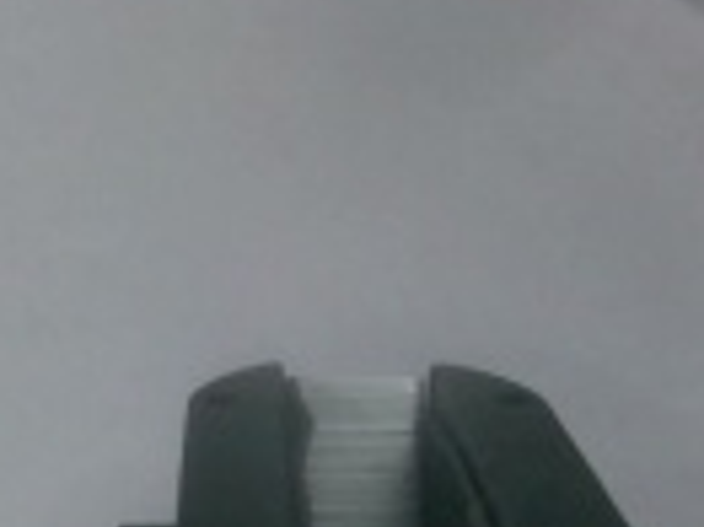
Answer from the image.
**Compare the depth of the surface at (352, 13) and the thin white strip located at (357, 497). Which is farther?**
Farther: the surface at (352, 13)

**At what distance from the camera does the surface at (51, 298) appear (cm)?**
It's roughly 15.2 centimeters from the lens.

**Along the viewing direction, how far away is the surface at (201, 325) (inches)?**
Its depth is about 5.9 inches.

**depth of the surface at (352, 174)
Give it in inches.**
Its depth is about 6.4 inches.

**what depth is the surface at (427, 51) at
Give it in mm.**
Estimated at 173 millimeters.

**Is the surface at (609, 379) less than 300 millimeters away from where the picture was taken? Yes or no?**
Yes.

